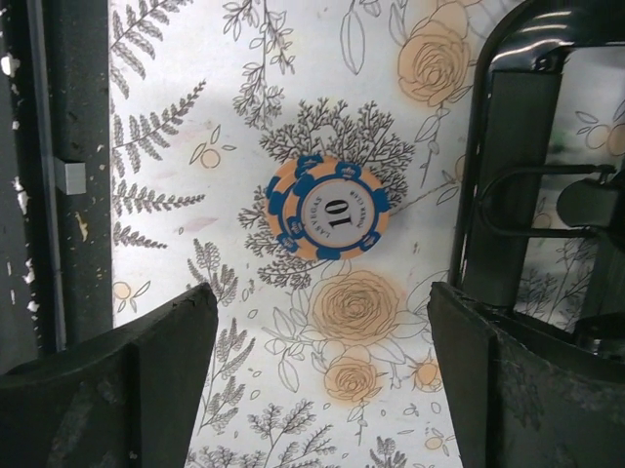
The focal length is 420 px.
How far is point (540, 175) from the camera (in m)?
0.149
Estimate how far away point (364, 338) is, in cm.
19.9
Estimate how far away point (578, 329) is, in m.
0.156
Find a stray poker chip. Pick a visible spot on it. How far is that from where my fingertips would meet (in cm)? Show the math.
Where the fingertips would meet: pixel (322, 290), depth ≈ 14.9 cm
Stray poker chip: pixel (333, 210), depth ≈ 16.3 cm
Forward = object depth − fingertip depth = 16.3 − 14.9 = 1.4 cm
Right of the fingertips ≈ 0.4 cm
Down from the fingertips ≈ -2.9 cm
Distance = √(forward² + right² + down²) = √(1.4² + 0.4² + (-2.9)²) = 3.2 cm
